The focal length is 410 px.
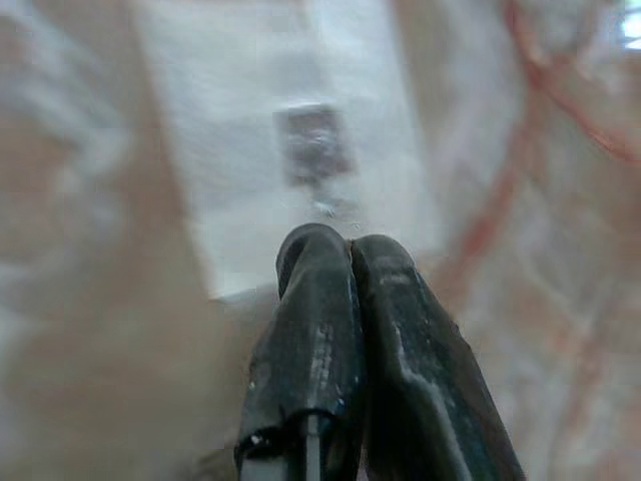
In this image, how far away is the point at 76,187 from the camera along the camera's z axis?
0.308 feet

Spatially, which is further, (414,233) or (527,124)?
(527,124)

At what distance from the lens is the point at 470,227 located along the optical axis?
166 millimetres

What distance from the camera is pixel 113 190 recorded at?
9.8 centimetres

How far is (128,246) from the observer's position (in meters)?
0.10

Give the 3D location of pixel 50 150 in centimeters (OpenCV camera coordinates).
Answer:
(-6.0, -2.0, 9.0)

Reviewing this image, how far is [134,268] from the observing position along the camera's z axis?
10.2cm

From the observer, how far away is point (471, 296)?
0.570 ft

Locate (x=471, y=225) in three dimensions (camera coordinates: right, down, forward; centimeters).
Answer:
(6.5, -0.5, 16.6)

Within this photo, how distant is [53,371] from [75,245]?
0.103ft

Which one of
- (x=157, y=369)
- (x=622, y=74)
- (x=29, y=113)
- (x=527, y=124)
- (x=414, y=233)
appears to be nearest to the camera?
(x=29, y=113)

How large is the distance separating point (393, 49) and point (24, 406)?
14.5 centimetres

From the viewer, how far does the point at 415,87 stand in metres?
0.14

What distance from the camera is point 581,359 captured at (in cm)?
23.9

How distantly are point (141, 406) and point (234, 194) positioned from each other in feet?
0.21

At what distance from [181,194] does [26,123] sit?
0.04m

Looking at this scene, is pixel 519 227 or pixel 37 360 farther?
pixel 519 227

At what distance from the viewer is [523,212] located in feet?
0.60

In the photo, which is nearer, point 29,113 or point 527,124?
point 29,113

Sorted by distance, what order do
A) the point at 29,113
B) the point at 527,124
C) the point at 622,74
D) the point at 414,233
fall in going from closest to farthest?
the point at 29,113
the point at 414,233
the point at 527,124
the point at 622,74

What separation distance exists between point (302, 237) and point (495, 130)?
0.354 ft

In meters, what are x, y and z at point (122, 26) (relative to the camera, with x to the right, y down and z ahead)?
(-0.046, -0.050, 0.094)
